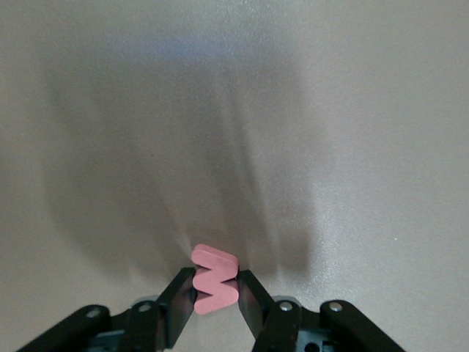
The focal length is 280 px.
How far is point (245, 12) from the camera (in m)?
0.14
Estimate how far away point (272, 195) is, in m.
0.15
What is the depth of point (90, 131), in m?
0.15
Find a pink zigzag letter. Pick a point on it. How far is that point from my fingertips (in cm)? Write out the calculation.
Where the fingertips would meet: at (217, 280), depth ≈ 16.4 cm
Pink zigzag letter: at (215, 285), depth ≈ 14.6 cm
Forward = object depth − fingertip depth = 14.6 − 16.4 = -1.8 cm
Right of the fingertips ≈ 0.0 cm
Down from the fingertips ≈ -0.4 cm
Straight-line distance = √(forward² + right² + down²) = √((-1.8)² + 0.0² + (-0.4)²) = 1.8 cm
